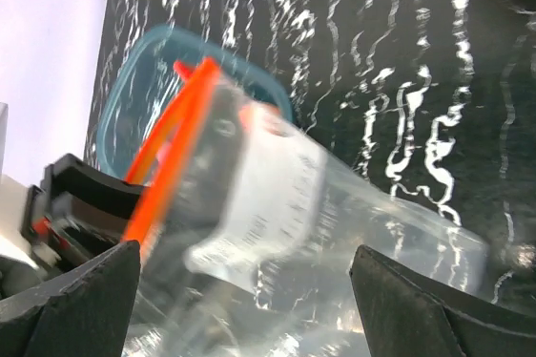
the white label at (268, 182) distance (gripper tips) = 3.1 inches
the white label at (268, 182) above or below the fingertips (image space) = above
